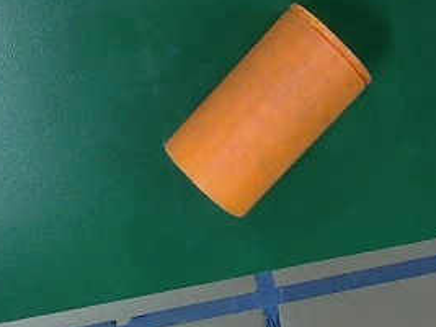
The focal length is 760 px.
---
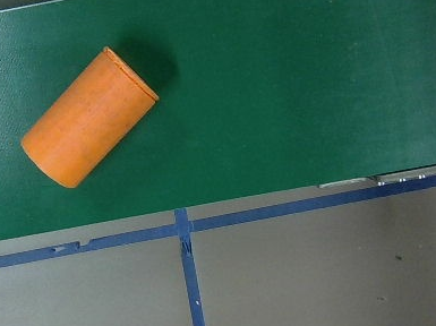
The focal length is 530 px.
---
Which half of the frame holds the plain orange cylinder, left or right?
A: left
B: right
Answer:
A: left
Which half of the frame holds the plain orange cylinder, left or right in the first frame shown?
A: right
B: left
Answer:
A: right
